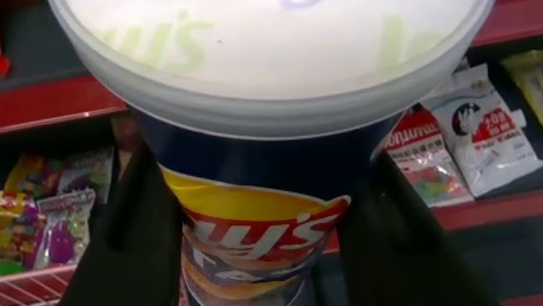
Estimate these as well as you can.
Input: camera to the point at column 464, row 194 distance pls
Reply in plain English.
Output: I'd estimate 30 in.
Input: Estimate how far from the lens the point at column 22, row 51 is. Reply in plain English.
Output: It's roughly 17 in from the lens.
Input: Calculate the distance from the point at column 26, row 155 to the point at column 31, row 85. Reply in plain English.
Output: I get 21 in.
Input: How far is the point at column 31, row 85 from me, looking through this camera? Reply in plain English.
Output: It's 16 in away.
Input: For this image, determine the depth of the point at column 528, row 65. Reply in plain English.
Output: 36 in, roughly.
